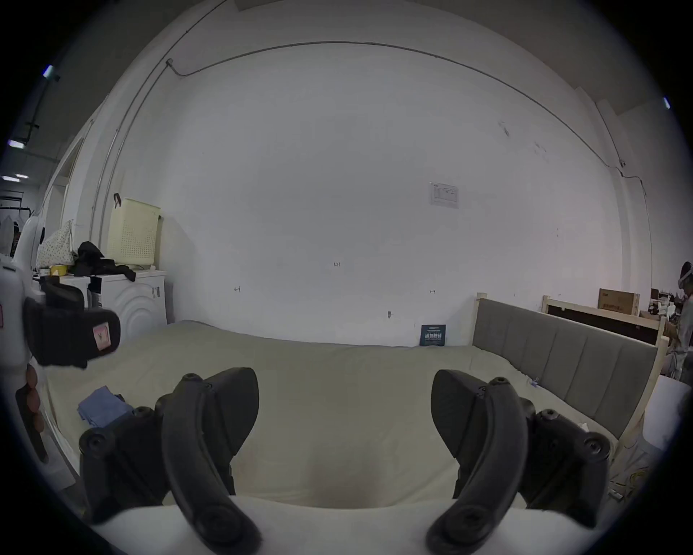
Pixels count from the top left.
1. What is the distance between the spot at x=280, y=239 and the spot at x=421, y=404, measured point to point? Give it in meters. Roughly is fine. Number only.
1.13
2. Depth of the spot at x=456, y=144 from the viewer? Give it in meters. Roughly is fine. Number only.
1.17
3. How far apart are the spot at x=456, y=144 and the spot at x=334, y=266 in real space, point to point? Give it in meters. Roughly is fine. Number only.
1.28
